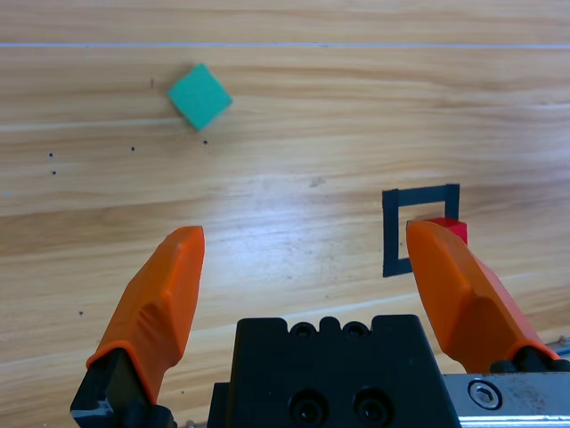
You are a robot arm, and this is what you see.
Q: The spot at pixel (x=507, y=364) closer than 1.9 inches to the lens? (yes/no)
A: no
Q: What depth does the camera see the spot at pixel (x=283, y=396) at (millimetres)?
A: 64 millimetres or so.
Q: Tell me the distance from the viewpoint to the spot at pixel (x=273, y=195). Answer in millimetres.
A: The depth is 366 millimetres.
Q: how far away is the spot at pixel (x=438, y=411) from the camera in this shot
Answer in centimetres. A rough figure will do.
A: Its depth is about 6 centimetres.
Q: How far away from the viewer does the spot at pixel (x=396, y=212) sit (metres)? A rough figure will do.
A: I'd estimate 0.40 metres.
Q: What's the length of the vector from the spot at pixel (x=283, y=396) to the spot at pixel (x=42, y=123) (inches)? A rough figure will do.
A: Around 13 inches.
